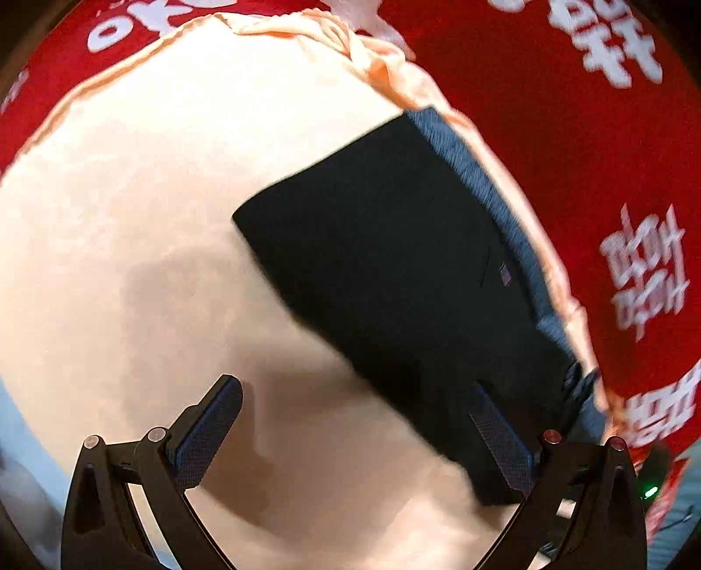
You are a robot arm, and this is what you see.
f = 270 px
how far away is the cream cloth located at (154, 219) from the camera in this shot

About 12.6 centimetres

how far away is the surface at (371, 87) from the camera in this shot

About 20.7 centimetres

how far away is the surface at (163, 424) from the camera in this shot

About 11.2 centimetres

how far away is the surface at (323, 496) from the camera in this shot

About 14.2 centimetres

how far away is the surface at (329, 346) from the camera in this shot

About 16.0 centimetres

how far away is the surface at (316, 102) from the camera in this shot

About 18.6 centimetres

